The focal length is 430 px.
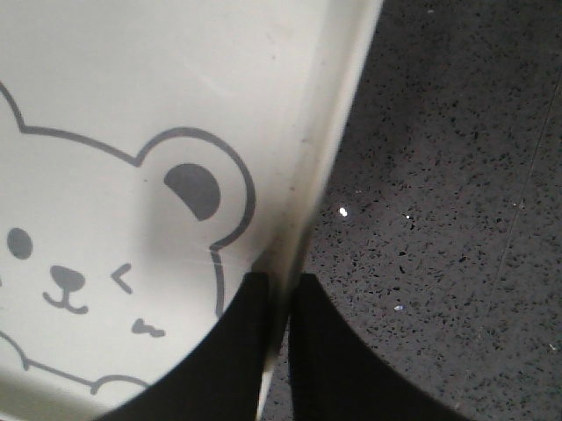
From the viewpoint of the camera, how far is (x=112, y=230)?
126 mm

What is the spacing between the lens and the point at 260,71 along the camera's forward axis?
0.370 feet

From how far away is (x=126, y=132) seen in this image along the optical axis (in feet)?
0.40

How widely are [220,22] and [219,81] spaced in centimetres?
1.4

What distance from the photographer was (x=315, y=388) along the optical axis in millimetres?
67

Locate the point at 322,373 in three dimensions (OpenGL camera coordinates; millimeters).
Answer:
(7, -29, -71)

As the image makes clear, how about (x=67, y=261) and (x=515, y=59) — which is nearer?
(x=67, y=261)

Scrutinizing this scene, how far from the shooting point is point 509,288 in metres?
0.23

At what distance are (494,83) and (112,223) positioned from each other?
20.0cm

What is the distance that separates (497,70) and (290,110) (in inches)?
6.35

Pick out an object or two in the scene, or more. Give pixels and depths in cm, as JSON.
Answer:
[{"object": "bear drawing", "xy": [106, 254], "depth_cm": 12.8}]

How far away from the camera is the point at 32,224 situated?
0.13m

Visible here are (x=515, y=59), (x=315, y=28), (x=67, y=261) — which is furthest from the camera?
(x=515, y=59)

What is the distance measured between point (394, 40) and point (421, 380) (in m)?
0.18

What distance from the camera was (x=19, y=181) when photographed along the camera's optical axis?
5.09 inches

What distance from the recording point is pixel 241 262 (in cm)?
12.2

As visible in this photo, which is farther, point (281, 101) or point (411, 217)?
point (411, 217)

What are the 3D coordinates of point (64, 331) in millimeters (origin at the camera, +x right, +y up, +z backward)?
(-68, -43, -139)
